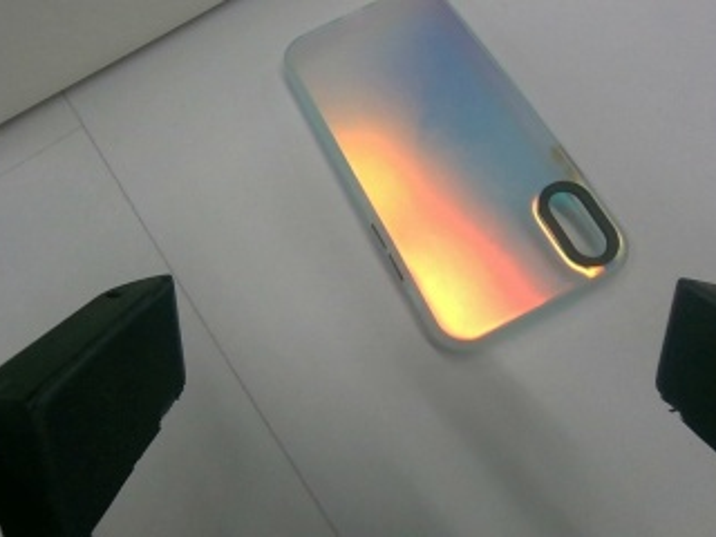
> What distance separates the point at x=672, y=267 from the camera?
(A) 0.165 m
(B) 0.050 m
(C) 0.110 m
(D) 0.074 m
(A) 0.165 m
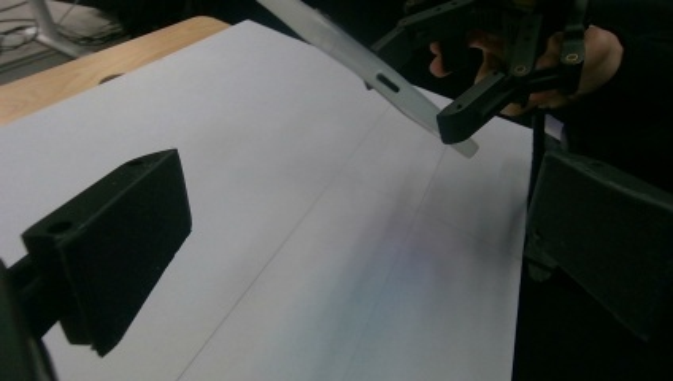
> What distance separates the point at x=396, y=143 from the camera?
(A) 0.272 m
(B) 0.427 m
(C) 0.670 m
(B) 0.427 m
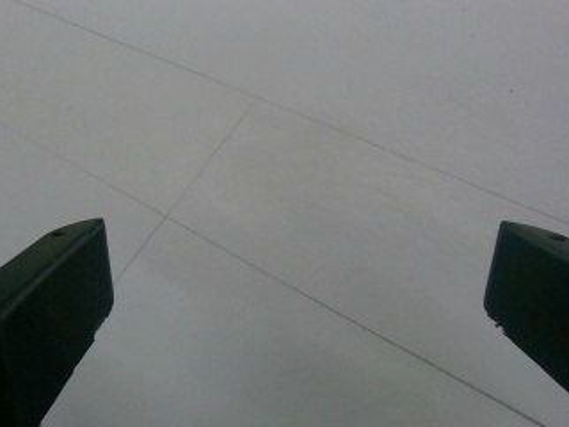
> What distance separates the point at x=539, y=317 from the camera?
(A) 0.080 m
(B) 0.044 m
(A) 0.080 m
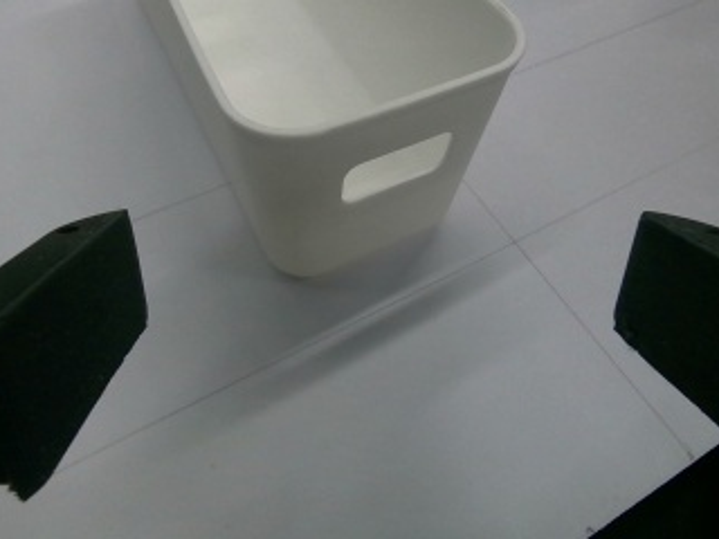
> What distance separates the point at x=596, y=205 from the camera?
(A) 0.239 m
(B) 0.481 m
(A) 0.239 m
